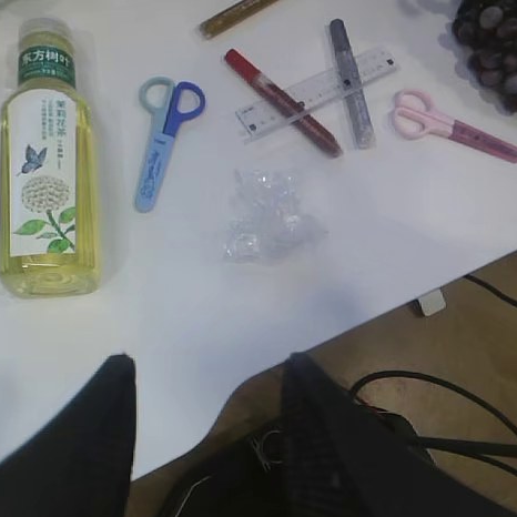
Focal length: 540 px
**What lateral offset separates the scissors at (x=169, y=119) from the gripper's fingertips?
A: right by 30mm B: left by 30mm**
B

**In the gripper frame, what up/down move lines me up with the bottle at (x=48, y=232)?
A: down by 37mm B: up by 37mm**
A

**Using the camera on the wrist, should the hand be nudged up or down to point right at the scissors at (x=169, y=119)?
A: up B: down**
A

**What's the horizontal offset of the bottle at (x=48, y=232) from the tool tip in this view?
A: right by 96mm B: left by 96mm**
B

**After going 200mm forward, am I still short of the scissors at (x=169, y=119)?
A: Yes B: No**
A

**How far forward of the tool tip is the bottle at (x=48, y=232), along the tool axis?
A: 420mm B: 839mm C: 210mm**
C

